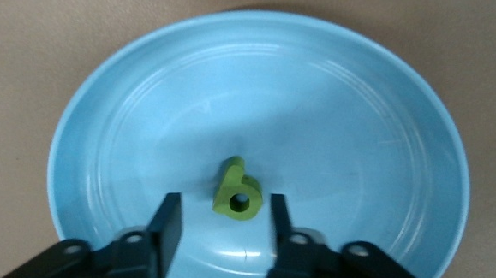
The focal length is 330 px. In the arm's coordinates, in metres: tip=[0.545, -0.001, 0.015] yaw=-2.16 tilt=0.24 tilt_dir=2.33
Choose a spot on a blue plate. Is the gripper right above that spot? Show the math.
Blue plate: at (338, 128)
Where the gripper would land: (226, 212)
Gap right in the image ≈ 0.057 m
Gap up in the image ≈ 0.045 m
Image right, in the arm's axes = (cos(yaw), sin(yaw)) = (cos(-2.16), sin(-2.16)) = (-0.556, -0.831)
Image up, in the arm's axes = (-sin(yaw), cos(yaw)) = (0.831, -0.556)
Move = gap right × image right + gap up × image up = 0.057 × (-0.556, -0.831) + 0.045 × (0.831, -0.556) = (0.006, -0.072) m
Goal = tip + move = (0.545, -0.001) + (0.006, -0.072) = (0.551, -0.073) m
Length of the move = √(0.006² + (-0.072)²) = 0.072 m
Lined up (within 0.02 m)? 0.072 ≥ 0.02, so no
